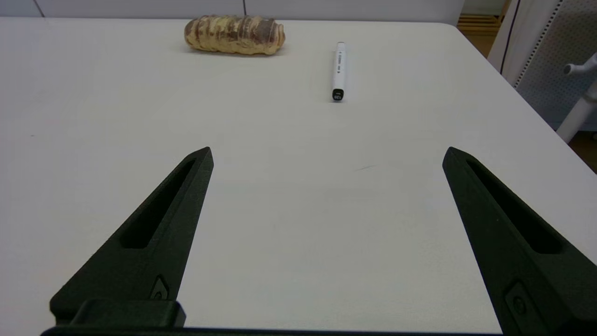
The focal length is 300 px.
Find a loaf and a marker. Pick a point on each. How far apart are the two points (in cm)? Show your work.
Loaf: at (234, 34), depth ≈ 44.6 cm
Marker: at (338, 71), depth ≈ 40.3 cm
Gap across the image ≈ 16.5 cm
Depth gap = 44.6 - 40.3 = 4.3 cm
Total distance = √(gap across the image² + depth gap²) = √(16.5² + 4.3²) = 17.1 cm
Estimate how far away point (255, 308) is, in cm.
19.1
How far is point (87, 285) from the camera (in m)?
0.07
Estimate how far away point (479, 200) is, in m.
0.10
